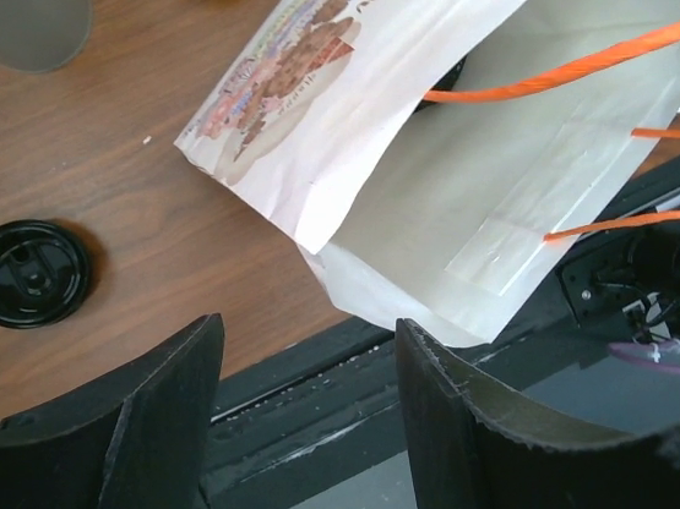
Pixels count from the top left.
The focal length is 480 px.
Q1. depth from camera for the point at 61,261
(A) 1191 mm (B) 399 mm (C) 690 mm
A1. (B) 399 mm

Q2. Tell me how far into the scene the point at 640,191 sits, measured from the camera.
(A) 234 mm (B) 504 mm (C) 50 mm (D) 109 mm
A2. (B) 504 mm

Q3. I'd like the distance from the camera to the point at 147,479.
(A) 88 mm (B) 18 mm (C) 52 mm (D) 31 mm
A3. (A) 88 mm

Q4. What's the range from the camera to the point at 352,365?
(A) 469 mm (B) 785 mm
A4. (A) 469 mm

Q5. Depth to the point at 371,6, please.
(A) 244 mm (B) 157 mm
A5. (A) 244 mm

Q6. The point at 558,218 — depth?
(A) 228 mm (B) 139 mm
A6. (A) 228 mm

Q7. For this image, determine the depth of the point at 189,122.
(A) 602 mm (B) 183 mm (C) 272 mm (D) 404 mm
A7. (D) 404 mm

